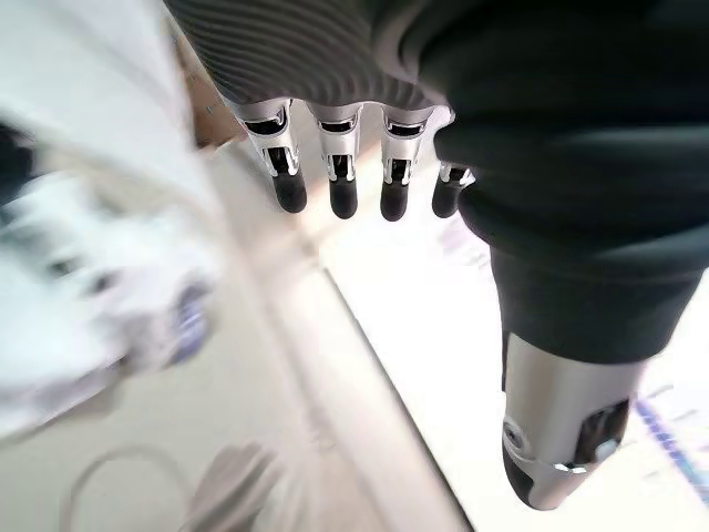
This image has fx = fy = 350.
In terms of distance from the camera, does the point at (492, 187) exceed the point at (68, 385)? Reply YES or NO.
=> NO.
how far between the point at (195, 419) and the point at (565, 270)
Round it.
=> 45 centimetres.
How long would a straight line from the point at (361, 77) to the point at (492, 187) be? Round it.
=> 4 centimetres.
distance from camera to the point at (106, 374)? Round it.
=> 33 centimetres.
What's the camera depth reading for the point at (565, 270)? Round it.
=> 6 centimetres.
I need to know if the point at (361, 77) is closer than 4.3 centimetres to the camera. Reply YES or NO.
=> NO.
